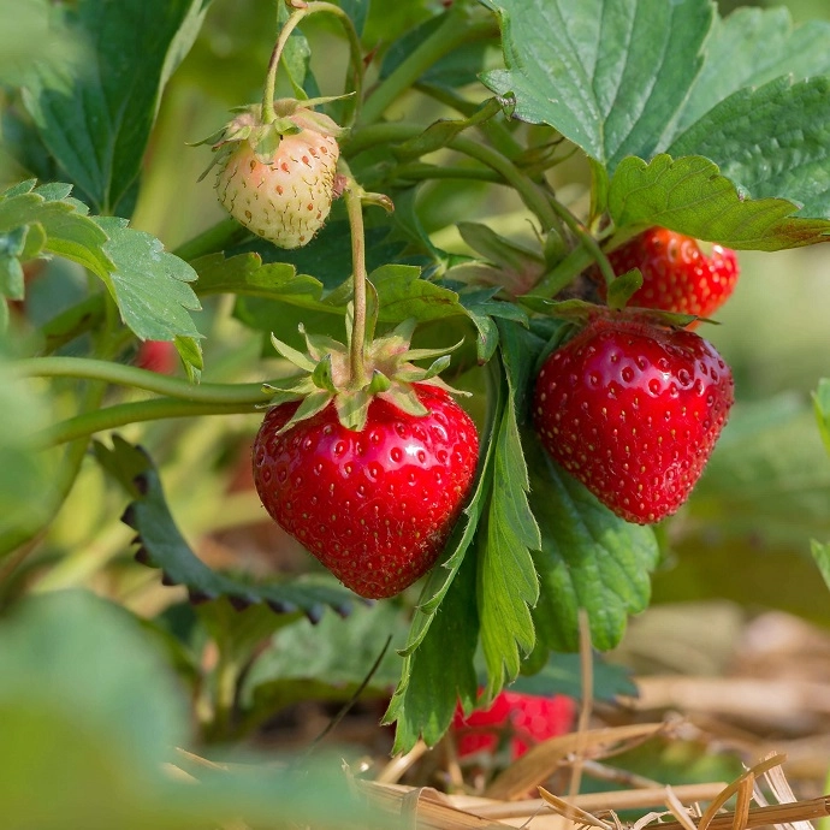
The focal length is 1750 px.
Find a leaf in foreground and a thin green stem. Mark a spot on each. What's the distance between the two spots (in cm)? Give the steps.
Leaf in foreground: at (507, 534), depth ≈ 25.4 cm
Thin green stem: at (142, 379), depth ≈ 26.6 cm
Difference across the image ≈ 6.0 cm
Depth difference = 26.6 - 25.4 = 1.2 cm
Total distance = √(difference across the image² + depth difference²) = √(6.0² + 1.2²) = 6.1 cm
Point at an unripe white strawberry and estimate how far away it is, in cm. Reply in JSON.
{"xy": [278, 172], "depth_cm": 25.2}
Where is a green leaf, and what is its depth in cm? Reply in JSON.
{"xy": [452, 614], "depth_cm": 27.7}
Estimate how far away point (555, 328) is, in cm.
29.3
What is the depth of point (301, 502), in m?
0.261
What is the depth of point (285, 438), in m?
0.264
